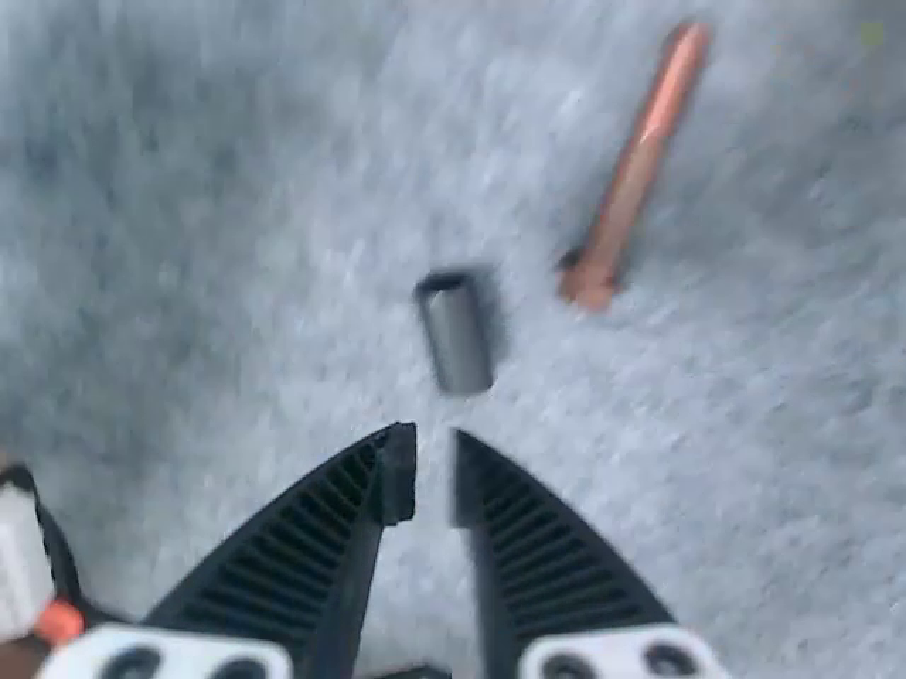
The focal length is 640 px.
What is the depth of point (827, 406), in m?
0.20
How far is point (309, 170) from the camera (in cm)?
17.2
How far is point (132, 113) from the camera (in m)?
0.17
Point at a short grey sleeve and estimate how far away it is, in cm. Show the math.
Position in the image: (456, 330)
Endpoints: (428, 339), (485, 328)
Size in pixels = √((485 − 428)² + (339 − 328)²) = 58 px
True size ≈ 1.6 cm
Distance = focal length × true size ÷ size in pixels = 640 × 1.6 ÷ 58 = 17.7 cm
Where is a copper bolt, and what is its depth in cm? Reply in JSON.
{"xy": [633, 167], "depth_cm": 16.4}
